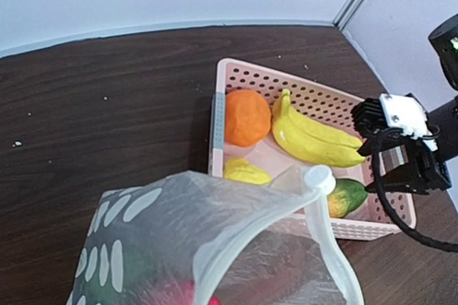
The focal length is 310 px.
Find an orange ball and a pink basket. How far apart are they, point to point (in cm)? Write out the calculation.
Orange ball: at (248, 122), depth ≈ 37.6 cm
Pink basket: at (327, 104), depth ≈ 44.2 cm
Difference across the image ≈ 14.6 cm
Depth difference = 44.2 − 37.6 = 6.6 cm
Total distance = √(difference across the image² + depth difference²) = √(14.6² + 6.6²) = 16.0 cm
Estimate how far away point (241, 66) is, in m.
0.399
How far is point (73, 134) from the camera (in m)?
0.385
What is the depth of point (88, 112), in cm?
40.6
